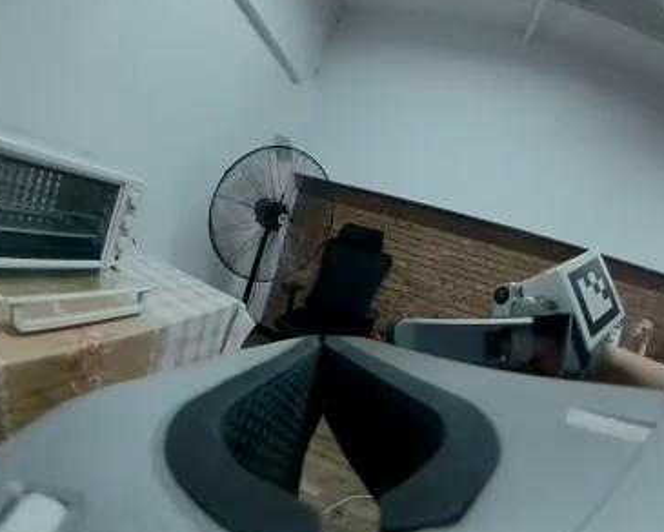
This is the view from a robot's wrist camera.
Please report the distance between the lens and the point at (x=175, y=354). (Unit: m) 0.62 m
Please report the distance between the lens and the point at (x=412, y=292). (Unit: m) 2.18 m
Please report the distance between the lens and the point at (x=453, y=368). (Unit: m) 0.09 m
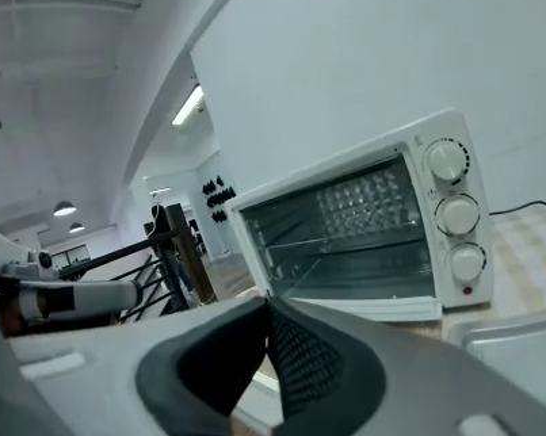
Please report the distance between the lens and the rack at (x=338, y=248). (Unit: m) 0.57 m
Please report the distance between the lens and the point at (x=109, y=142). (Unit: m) 2.96 m
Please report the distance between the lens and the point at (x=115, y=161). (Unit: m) 2.86 m
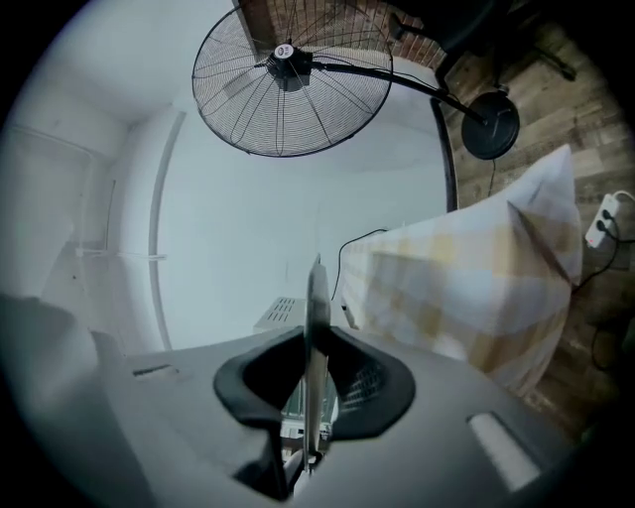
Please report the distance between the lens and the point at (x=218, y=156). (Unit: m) 0.78 m
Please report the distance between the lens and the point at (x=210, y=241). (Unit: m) 0.82 m
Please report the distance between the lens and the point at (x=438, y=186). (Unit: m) 0.76 m
